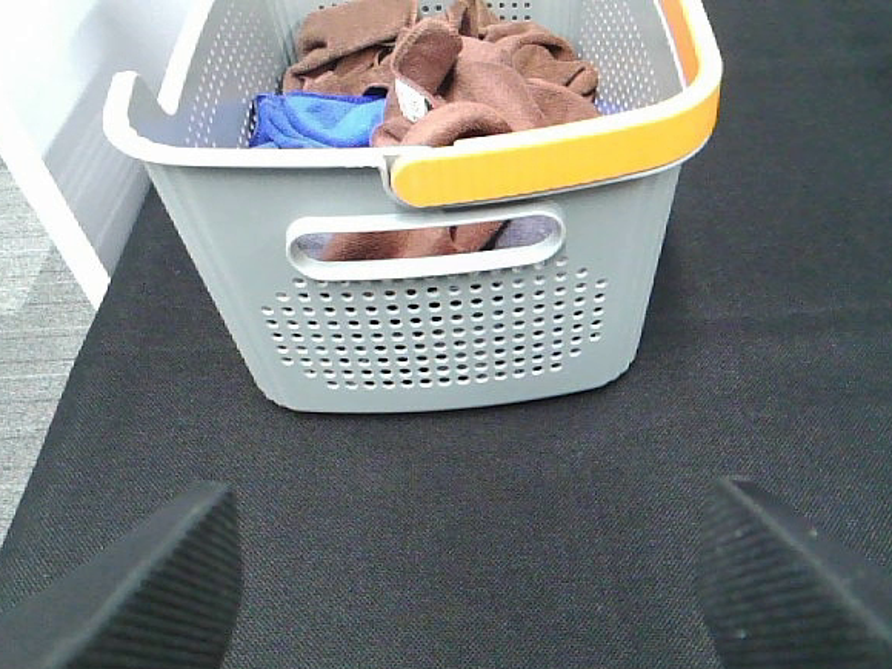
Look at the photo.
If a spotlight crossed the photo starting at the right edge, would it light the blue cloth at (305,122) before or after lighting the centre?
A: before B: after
B
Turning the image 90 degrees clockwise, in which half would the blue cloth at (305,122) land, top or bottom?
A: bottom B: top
B
